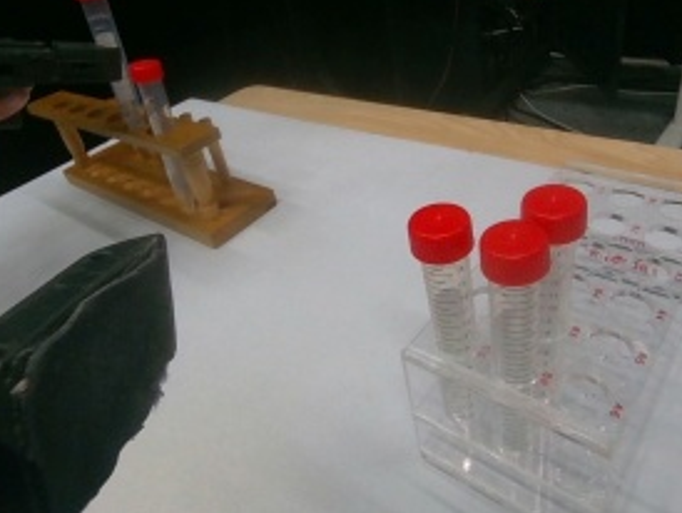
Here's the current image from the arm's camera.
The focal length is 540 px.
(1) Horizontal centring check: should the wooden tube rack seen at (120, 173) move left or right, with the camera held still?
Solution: right
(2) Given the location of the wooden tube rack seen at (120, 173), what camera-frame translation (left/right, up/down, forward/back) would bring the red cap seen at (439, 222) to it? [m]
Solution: left 0.260 metres; up 0.049 metres; forward 0.335 metres
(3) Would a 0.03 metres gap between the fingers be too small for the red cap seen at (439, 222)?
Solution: no
